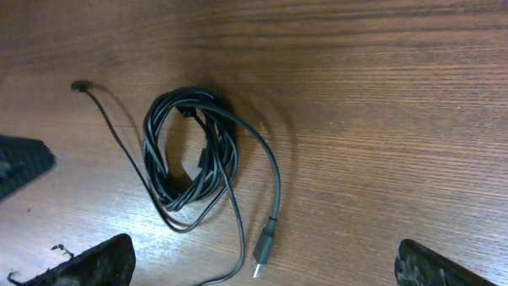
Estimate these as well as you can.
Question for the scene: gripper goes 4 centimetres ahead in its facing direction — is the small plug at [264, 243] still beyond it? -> yes
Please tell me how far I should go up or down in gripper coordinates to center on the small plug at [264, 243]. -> 8.4 centimetres down
